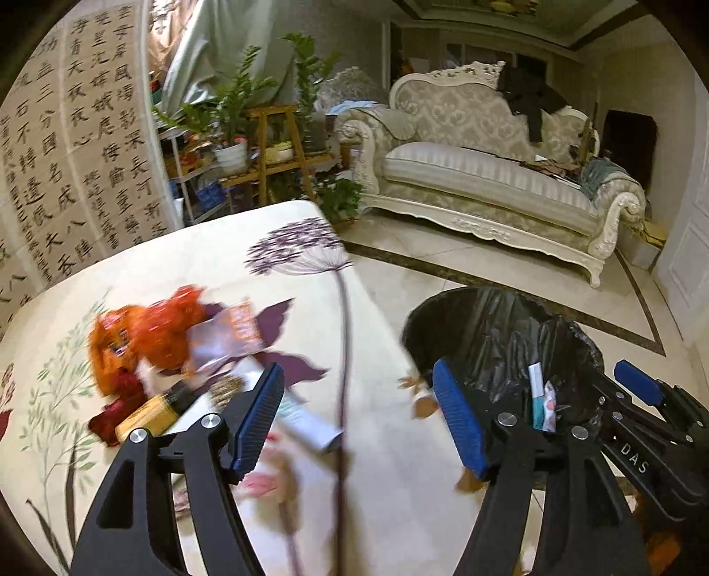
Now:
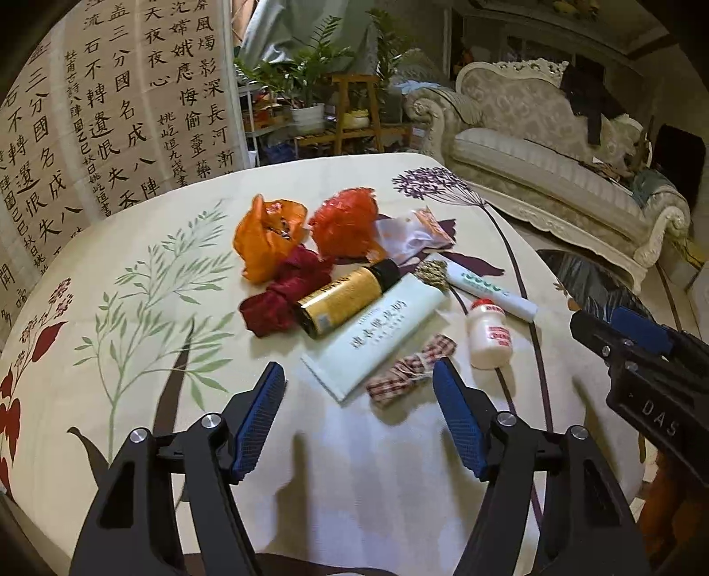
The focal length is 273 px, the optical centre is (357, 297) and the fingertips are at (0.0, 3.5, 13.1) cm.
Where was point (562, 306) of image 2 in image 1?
[399, 414]
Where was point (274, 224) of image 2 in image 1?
[115, 338]
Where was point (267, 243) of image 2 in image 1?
[102, 365]
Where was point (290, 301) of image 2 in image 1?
[113, 425]
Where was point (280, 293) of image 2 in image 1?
[107, 417]
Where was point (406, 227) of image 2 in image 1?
[217, 332]
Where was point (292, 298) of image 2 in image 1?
[114, 422]
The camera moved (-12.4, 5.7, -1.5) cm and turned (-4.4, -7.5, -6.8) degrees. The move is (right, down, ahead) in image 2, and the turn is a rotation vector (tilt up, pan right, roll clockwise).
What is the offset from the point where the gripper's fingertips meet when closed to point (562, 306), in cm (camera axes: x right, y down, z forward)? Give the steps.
Match in image 1: (399, 414)
Lens distortion: too large to triangulate
Estimated depth ≈ 17.3 cm
Right of the camera ≈ 16.3 cm
Down from the camera ≈ 0.7 cm
Offset = (right, down, depth) - fingertips = (16.3, 0.7, 17.3) - (0.0, 3.5, 13.1) = (16.3, -2.8, 4.2) cm
Between the fingers? no
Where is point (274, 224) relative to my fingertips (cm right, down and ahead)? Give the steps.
Match in image 1: (115, 338)
Lens distortion: too large to triangulate
Estimated depth ≈ 20.6 cm
Right of the camera ≈ -6.7 cm
Down from the camera ≈ -5.9 cm
Offset = (right, down, depth) - fingertips = (-6.7, -5.9, 20.6) - (0.0, 3.5, 13.1) = (-6.7, -9.4, 7.5) cm
Between the fingers? no
